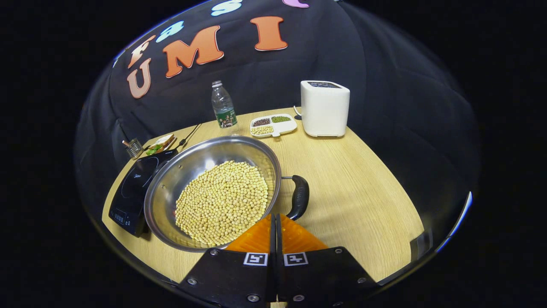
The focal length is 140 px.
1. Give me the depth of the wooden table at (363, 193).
approximately 8 in
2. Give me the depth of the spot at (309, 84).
approximately 14 in
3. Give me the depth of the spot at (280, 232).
approximately 4 in
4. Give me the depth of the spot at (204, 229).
approximately 7 in
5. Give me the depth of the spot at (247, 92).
approximately 25 in
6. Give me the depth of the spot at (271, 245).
approximately 3 in
